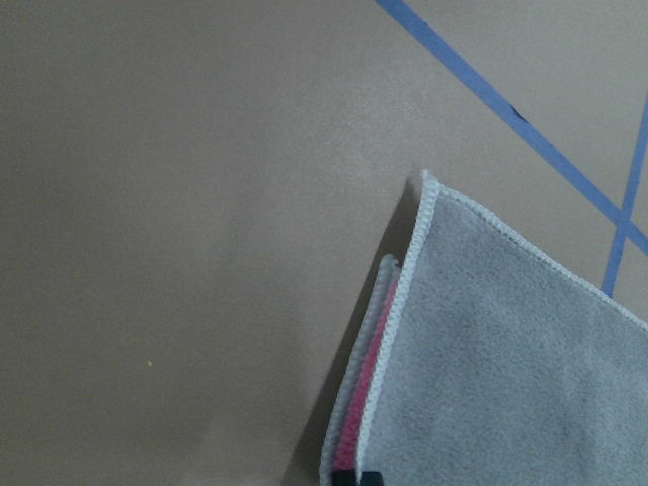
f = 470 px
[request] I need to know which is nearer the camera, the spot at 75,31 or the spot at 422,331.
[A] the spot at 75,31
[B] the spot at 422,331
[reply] A
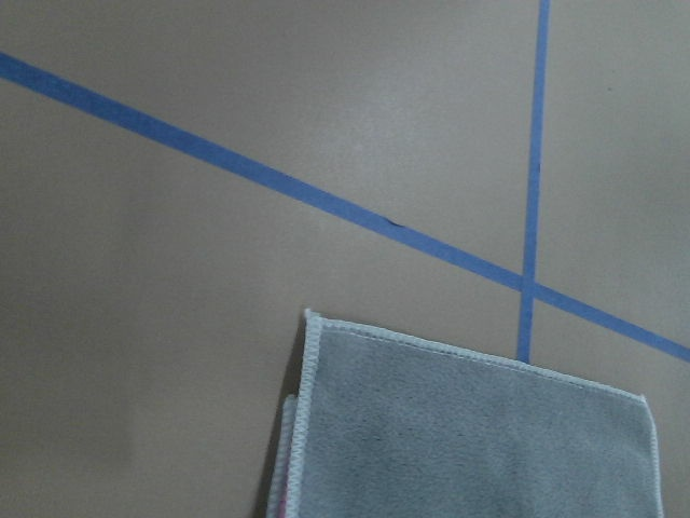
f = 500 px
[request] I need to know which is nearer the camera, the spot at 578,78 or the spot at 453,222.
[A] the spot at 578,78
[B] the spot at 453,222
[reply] B
